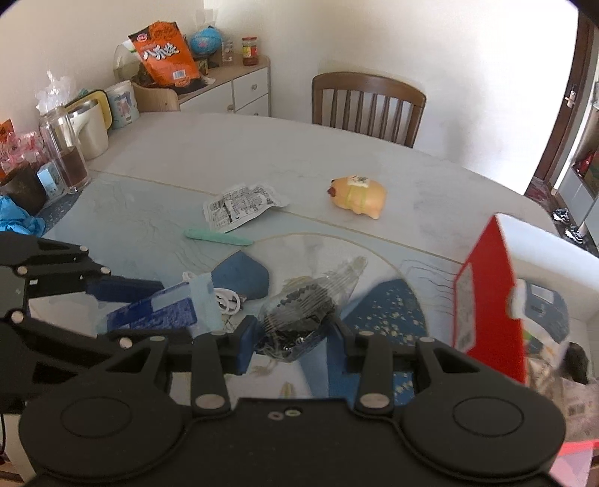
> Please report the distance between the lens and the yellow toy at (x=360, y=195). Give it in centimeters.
33.6 cm.
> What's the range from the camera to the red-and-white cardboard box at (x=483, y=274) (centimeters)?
21.5 cm.
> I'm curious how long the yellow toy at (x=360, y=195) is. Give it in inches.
2.9 in.
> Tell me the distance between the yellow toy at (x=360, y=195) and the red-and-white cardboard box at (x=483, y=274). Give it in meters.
0.178 m.
